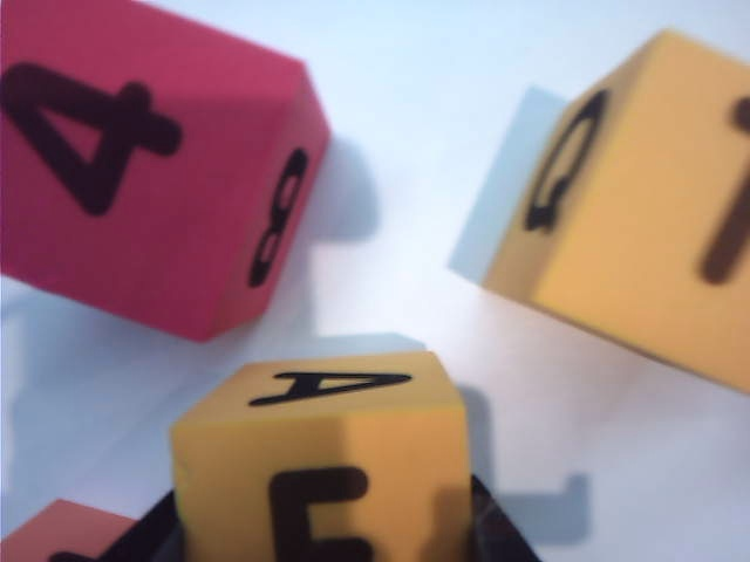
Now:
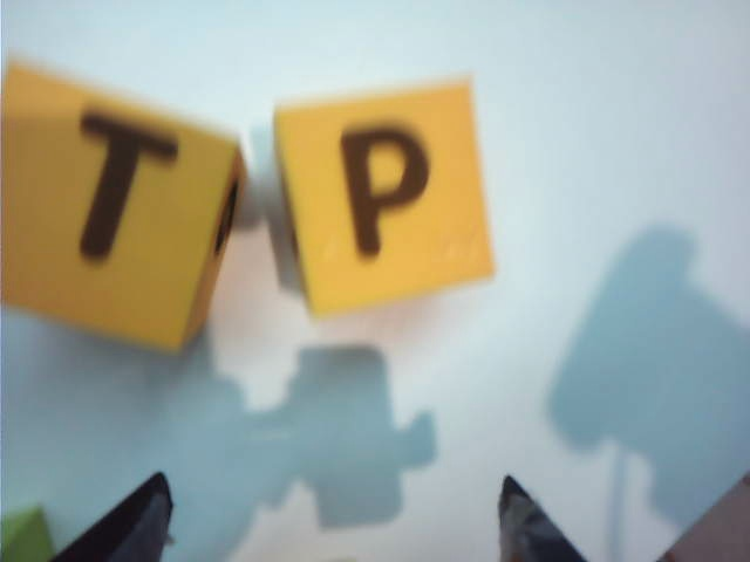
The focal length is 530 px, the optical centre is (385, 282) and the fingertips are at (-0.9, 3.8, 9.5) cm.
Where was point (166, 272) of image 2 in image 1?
out of view
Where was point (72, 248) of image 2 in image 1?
[687, 268]
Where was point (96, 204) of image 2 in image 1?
[729, 213]
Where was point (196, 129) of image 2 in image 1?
out of view
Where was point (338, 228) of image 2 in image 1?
out of view
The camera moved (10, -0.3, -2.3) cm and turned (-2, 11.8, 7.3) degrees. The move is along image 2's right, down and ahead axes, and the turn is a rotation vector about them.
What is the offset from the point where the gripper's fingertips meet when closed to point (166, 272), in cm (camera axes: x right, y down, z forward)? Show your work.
Match in image 1: out of view, so can't triangulate
Depth by eye ≈ 12.4 cm
Right of the camera = (x − centre x) × depth ÷ focal length = (166 − 385) × 12.4 ÷ 530 = -5.1 cm
Down from the camera = (y − centre y) × depth ÷ focal length = (272 − 282) × 12.4 ÷ 530 = -0.2 cm
Offset = (right, down, depth) − fingertips = (-5.1, -0.2, 12.4) − (-0.9, 3.8, 9.5) = (-4.2, -4.0, 2.9) cm
If I closed now, would that point be between the fingertips? no
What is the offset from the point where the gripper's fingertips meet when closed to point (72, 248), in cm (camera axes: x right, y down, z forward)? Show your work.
Match in image 1: (687, 268)
Lens distortion: small
Corrected for the turn = (687, 268) rotated by (2, -11.8, -7.3) degrees = (552, 223)
Parallax in x = 552 − 72 = 480 px
Pixels from centre = 552 − 385 = 167 px
Depth = (focal length × move right − pixels from centre × move ahead) ÷ parallax = (530 × 10 − 167 × (-2.3)) ÷ 480 = (5300 − (-384.1)) ÷ 480 = 5684.1 ÷ 480 = 11.8 cm
Right of the camera = (x − centre x) × depth ÷ focal length = (72 − 385) × 11.8 ÷ 530 = -7.0 cm
Down from the camera = (y − centre y) × depth ÷ focal length = (248 − 282) × 11.8 ÷ 530 = -0.8 cm
Offset = (right, down, depth) − fingertips = (-7.0, -0.8, 11.8) − (-0.9, 3.8, 9.5) = (-6.1, -4.6, 2.3) cm
If I closed now, would that point be between the fingertips? no
